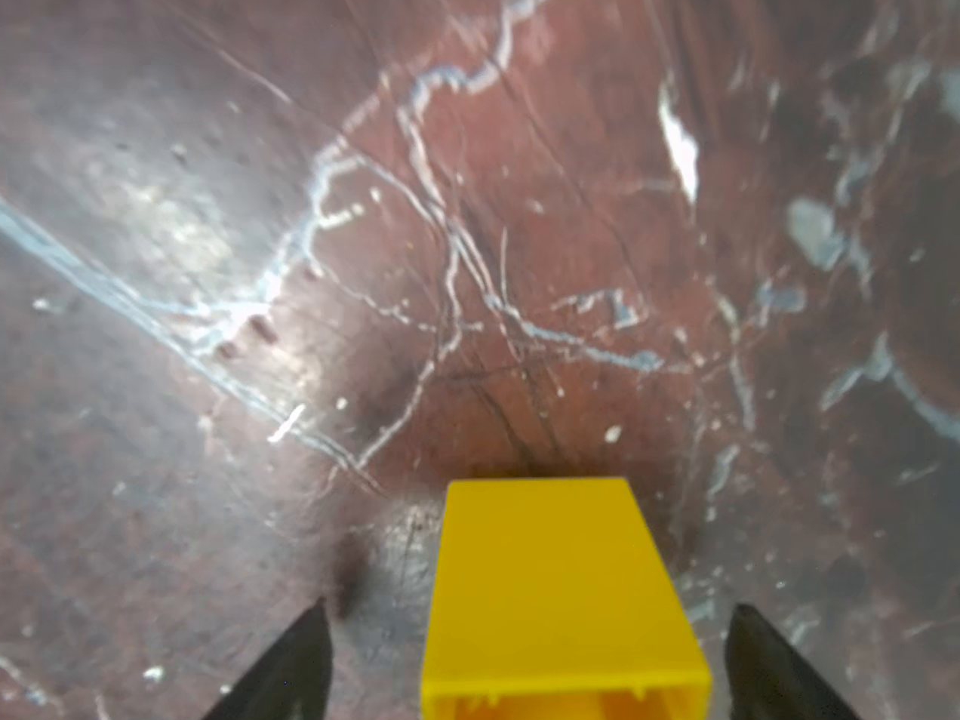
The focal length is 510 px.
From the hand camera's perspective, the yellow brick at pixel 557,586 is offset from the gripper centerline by 3 cm up.
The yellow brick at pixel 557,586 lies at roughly 7 cm from the camera.
